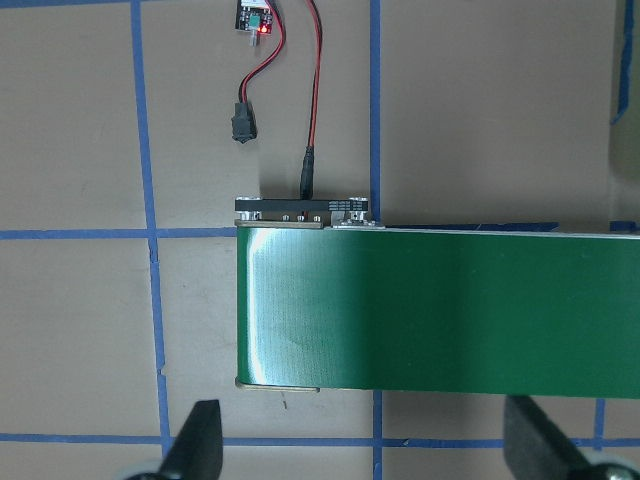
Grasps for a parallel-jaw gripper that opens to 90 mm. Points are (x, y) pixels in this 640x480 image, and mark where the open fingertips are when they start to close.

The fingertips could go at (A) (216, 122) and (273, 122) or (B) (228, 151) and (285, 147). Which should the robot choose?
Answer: A

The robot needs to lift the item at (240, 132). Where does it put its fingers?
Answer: [[224, 122], [264, 121]]

